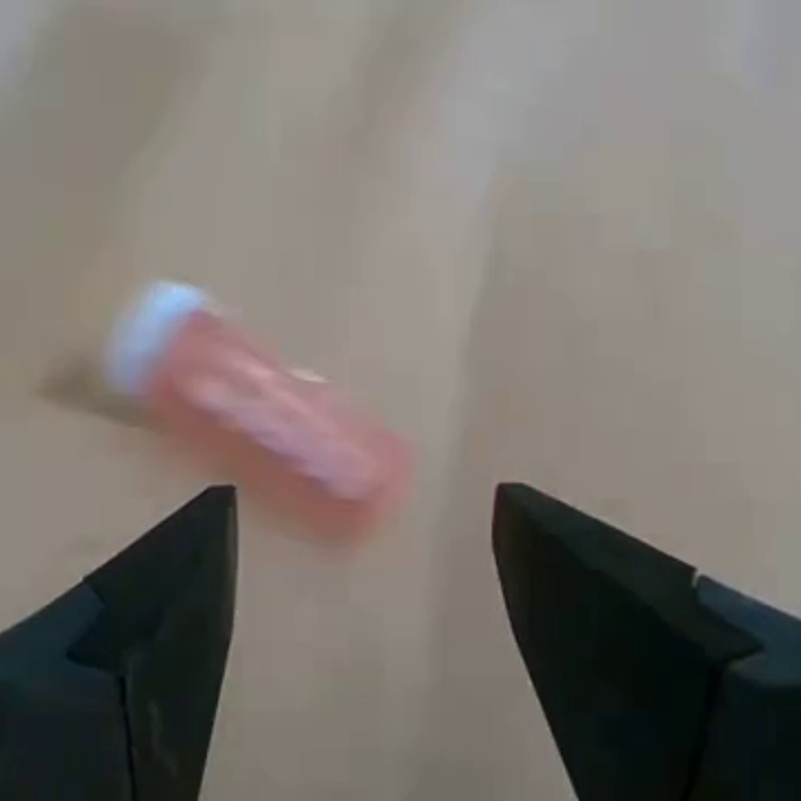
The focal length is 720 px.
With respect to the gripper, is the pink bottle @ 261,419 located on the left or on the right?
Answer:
left
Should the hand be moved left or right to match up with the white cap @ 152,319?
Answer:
left
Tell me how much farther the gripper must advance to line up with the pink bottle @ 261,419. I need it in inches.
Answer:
2.4
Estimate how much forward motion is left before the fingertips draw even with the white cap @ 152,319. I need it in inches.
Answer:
2.8
